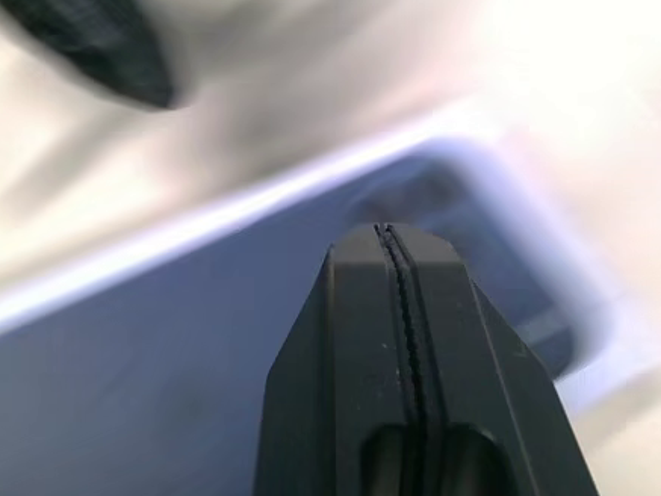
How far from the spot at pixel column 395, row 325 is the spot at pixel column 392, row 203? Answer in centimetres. roughly 13.5 centimetres
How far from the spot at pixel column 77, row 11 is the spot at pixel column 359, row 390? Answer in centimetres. roughly 13.1 centimetres
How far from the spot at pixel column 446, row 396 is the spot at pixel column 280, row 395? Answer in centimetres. roughly 1.8 centimetres
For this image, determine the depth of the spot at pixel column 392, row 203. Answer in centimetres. roughly 20.2 centimetres
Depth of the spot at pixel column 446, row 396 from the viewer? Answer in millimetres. roughly 61 millimetres
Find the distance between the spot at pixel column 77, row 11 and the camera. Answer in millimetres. roughly 146 millimetres
